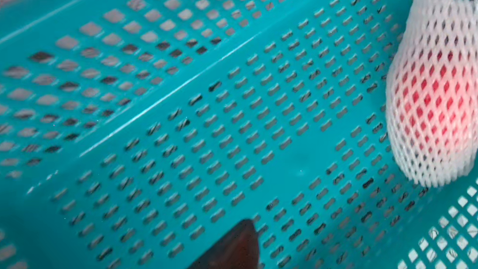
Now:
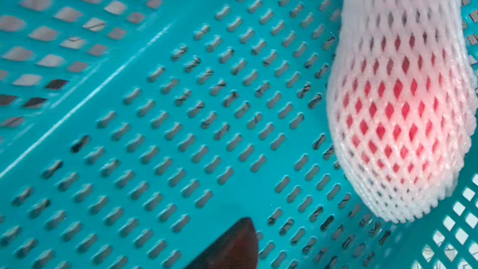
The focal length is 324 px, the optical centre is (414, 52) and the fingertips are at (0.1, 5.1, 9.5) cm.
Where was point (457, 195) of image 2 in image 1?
[471, 181]
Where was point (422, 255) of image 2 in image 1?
[439, 223]
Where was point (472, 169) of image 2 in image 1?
out of view
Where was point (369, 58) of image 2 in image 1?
[425, 49]
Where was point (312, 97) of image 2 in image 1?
[370, 84]
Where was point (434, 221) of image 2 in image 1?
[450, 200]
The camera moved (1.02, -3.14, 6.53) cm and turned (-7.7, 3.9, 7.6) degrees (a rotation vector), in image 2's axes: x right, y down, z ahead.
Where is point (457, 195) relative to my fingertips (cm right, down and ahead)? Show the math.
Same point in image 1: (471, 181)
Lens distortion: small
Corrected for the turn = (471, 181) rotated by (7.7, -3.9, -7.6) degrees = (460, 125)
Disparity in y = 125 - 195 = -70 px
Pixels from centre = 125 - 52 = 73 px
Depth = (focal length * move down - pixels from centre * move ahead) / disparity = (324 * (-3.14) - 73 * 6.53) / (-70) = (-1017.36 - 476.69) / (-70) = -1494.05 / (-70) = 21.3 cm
Right of the camera ~ 2.9 cm
Down from the camera ~ 8.8 cm
From the fingertips = (right, down, depth) - fingertips = (2.9, 8.8, 21.3) - (0.1, 5.1, 9.5) = (2.8, 3.7, 11.8) cm
Would closing now pinch that exact spot? no
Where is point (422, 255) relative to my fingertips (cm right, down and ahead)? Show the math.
Same point in image 1: (439, 223)
Lens distortion: small
Corrected for the turn = (439, 223) rotated by (7.7, -3.9, -7.6) degrees = (434, 167)
Disparity in y = 167 - 255 = -88 px
Pixels from centre = 167 - 52 = 115 px
Depth = (focal length * move down - pixels from centre * move ahead) / disparity = (324 * (-3.14) - 115 * 6.53) / (-88) = (-1017.36 - 750.95) / (-88) = -1768.31 / (-88) = 20.1 cm
Right of the camera ~ 0.5 cm
Down from the camera ~ 11.7 cm
From the fingertips = (right, down, depth) - fingertips = (0.5, 11.7, 20.1) - (0.1, 5.1, 9.5) = (0.4, 6.6, 10.6) cm
Would closing now pinch that exact spot? no
